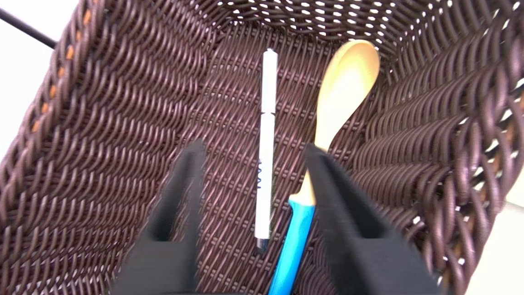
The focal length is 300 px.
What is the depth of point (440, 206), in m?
0.10
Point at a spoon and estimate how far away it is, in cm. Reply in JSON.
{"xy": [332, 128], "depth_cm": 18.8}
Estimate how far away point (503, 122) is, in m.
0.10
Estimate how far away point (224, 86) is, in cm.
22.7
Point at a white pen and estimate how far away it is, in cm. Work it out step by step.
Location: (266, 146)
Edge pixels: (261, 252), (270, 48)
Apparent size = sqrt((270 - 261)**2 + (252 - 48)**2) = 204 px
Physical size ~ 14.5 cm
Distance from the camera = focal length * physical size / apparent size = 300 * 14.5 / 204 = 21.3 cm
